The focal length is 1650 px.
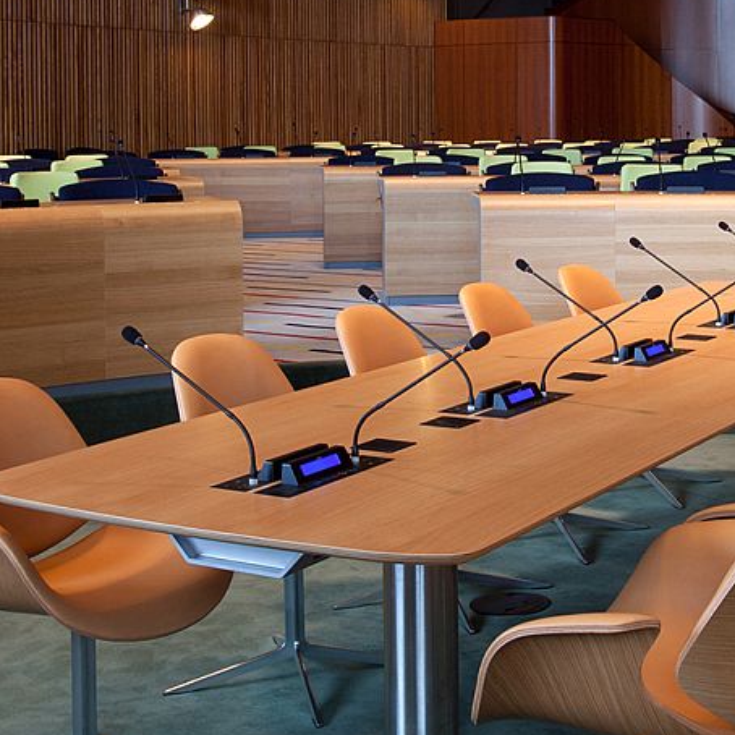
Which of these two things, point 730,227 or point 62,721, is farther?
point 730,227

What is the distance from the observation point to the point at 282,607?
4742 millimetres

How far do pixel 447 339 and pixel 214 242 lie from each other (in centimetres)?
146

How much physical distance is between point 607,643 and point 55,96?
1423 centimetres

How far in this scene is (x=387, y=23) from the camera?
64.4ft

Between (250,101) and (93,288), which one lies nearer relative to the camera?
(93,288)

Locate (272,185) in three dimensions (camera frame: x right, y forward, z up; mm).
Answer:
(-814, 14471, 1579)

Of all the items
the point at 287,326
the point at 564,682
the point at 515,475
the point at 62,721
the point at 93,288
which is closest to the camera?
the point at 564,682

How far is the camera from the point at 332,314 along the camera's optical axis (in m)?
9.33

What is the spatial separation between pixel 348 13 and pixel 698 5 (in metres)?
5.38

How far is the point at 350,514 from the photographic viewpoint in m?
2.88

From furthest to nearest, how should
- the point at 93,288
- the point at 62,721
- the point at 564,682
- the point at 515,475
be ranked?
the point at 93,288 > the point at 62,721 > the point at 515,475 > the point at 564,682

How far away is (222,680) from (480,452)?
3.65ft

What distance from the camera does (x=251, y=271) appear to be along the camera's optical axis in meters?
11.9

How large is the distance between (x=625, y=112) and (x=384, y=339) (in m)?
17.3

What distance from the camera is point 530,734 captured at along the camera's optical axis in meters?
3.72

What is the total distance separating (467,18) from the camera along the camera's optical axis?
21.9 metres

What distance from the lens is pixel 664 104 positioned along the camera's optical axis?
21.9 metres

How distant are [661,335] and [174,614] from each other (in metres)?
2.17

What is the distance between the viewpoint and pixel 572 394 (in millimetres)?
4034

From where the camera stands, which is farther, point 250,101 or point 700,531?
point 250,101

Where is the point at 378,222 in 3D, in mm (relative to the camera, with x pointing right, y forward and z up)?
(79, 11978, 1046)

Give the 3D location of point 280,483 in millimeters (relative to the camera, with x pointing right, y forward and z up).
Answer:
(-161, 3108, -217)
